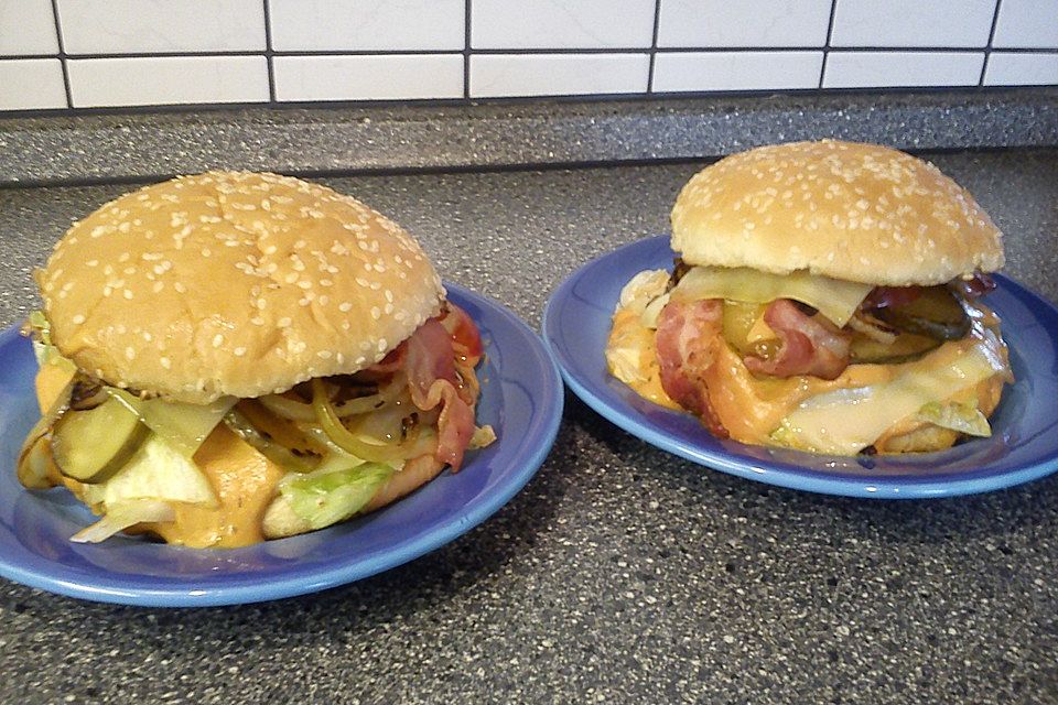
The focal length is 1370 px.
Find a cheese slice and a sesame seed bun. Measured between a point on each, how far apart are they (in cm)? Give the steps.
Cheese slice: pixel (882, 403), depth ≈ 46.9 cm
Sesame seed bun: pixel (233, 288), depth ≈ 40.4 cm
Difference across the image ≈ 21.2 cm
Depth difference = 46.9 − 40.4 = 6.5 cm
Straight-line distance = √(difference across the image² + depth difference²) = √(21.2² + 6.5²) = 22.2 cm
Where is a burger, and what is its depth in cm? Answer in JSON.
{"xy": [246, 364], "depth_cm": 39.5}
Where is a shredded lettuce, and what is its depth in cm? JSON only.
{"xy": [154, 478], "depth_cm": 40.7}
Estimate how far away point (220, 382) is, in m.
0.40
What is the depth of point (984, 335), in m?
0.50
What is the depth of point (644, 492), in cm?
45.8
